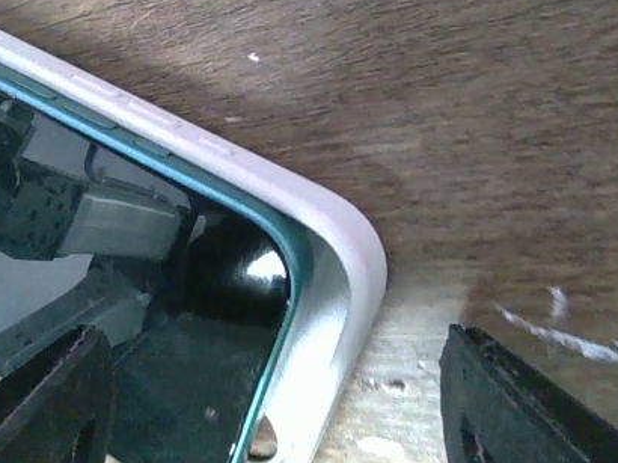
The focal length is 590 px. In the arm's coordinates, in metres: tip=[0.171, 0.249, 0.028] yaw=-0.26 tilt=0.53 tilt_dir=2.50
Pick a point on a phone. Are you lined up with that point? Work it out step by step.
Phone: at (18, 198)
Going straight down, the gripper lands at: (280, 361)
Error right in the picture: about -0.055 m
Error up in the picture: about 0.021 m
Picture right, in the arm's axes = (cos(yaw), sin(yaw)) = (cos(-0.26), sin(-0.26)) = (0.966, -0.257)
Picture up, in the arm's axes = (-sin(yaw), cos(yaw)) = (0.257, 0.966)
Move = error right * picture right + error up * picture up = -0.055 * (0.966, -0.257) + 0.021 * (0.257, 0.966) = (-0.048, 0.034) m
New position = tip + move = (0.171, 0.249) + (-0.048, 0.034) = (0.123, 0.283) m
Length of the move = sqrt((-0.048)^2 + 0.034^2) = 0.059 m
Lined up (within 0.02 m)? 0.059 >= 0.02, so no
